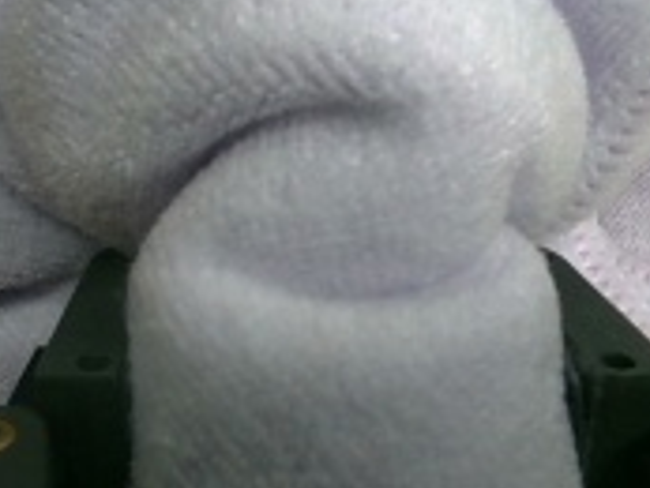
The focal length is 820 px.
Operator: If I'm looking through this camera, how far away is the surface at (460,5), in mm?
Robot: Roughly 63 millimeters
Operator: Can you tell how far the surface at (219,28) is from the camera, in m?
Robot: Roughly 0.063 meters
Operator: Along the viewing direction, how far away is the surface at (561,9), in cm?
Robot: Roughly 7.1 centimeters
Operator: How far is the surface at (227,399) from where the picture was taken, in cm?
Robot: Roughly 6.5 centimeters
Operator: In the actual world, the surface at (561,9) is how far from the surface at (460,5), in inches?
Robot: Roughly 0.5 inches
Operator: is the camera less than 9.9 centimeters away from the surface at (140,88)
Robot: Yes
